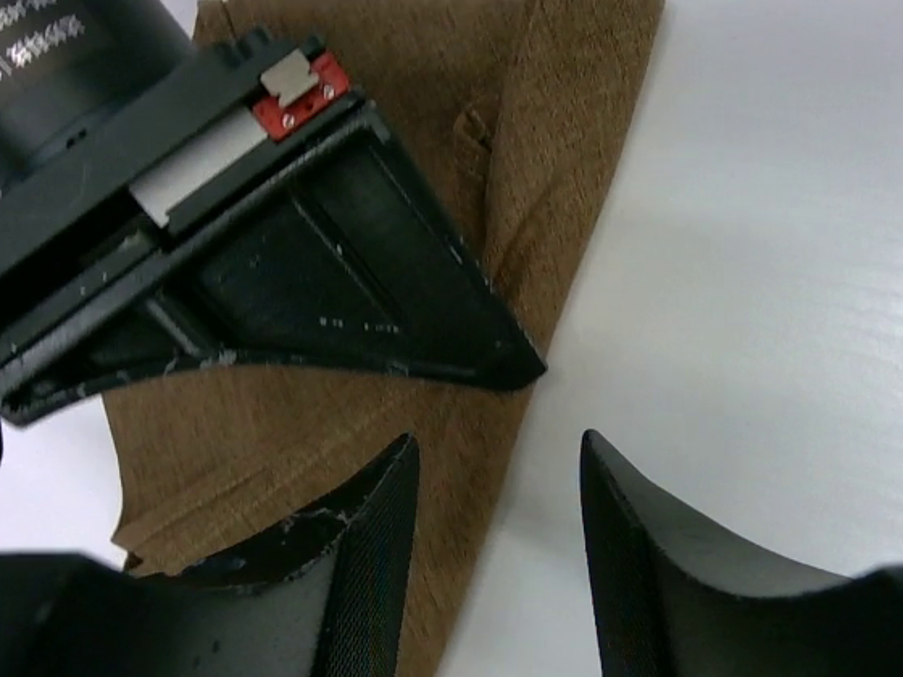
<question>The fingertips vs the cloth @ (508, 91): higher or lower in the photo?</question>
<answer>In the photo, the fingertips appear lower than the cloth @ (508, 91).</answer>
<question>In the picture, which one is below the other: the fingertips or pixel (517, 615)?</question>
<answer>In the picture, pixel (517, 615) is below the fingertips.</answer>
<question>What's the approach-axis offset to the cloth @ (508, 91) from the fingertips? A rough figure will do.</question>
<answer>I'd say 4 inches.</answer>
